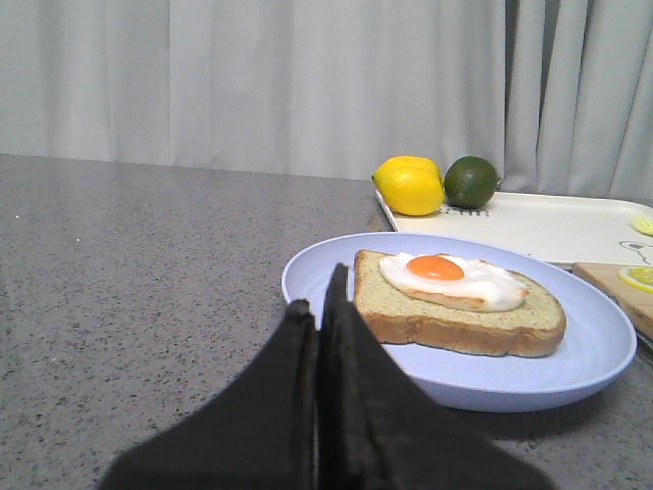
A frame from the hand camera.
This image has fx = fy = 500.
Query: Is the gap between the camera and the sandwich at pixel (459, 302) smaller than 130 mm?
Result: no
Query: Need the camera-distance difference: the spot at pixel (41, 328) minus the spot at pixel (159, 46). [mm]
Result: -404 mm
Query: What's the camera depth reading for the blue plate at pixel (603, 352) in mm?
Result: 308 mm
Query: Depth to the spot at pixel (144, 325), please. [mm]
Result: 328 mm
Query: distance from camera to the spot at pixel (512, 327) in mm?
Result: 308 mm
